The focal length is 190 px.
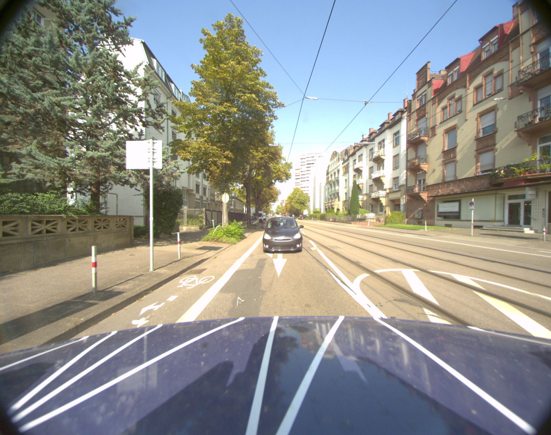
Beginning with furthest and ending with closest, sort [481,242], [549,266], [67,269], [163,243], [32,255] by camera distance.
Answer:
[481,242] → [163,243] → [549,266] → [67,269] → [32,255]

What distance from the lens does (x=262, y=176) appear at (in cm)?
2972

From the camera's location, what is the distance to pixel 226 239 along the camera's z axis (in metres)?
11.5

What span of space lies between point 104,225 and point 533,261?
1606 cm

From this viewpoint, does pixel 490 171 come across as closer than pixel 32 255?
No

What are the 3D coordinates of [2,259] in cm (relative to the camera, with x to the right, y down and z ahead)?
(-652, 94, 460)

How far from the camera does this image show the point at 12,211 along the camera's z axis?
484cm

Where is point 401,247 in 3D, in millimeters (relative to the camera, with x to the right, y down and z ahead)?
(6158, 1373, 9518)

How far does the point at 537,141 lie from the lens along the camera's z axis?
47.1ft

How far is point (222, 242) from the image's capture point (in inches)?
440

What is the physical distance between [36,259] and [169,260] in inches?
127

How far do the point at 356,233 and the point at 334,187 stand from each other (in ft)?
145

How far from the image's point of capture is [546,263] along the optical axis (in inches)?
268

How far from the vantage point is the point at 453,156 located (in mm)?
20758

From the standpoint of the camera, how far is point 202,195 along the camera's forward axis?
35.1 metres

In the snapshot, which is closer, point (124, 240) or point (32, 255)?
point (32, 255)

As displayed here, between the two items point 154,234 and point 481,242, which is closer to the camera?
point 154,234

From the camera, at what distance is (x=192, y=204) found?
102ft

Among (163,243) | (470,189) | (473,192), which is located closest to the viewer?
(163,243)

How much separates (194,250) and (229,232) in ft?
9.18

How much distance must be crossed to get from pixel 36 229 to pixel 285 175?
90.1ft

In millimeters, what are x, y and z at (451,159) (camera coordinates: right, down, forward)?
(18845, -6454, 20874)

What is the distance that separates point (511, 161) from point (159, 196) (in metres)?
25.8
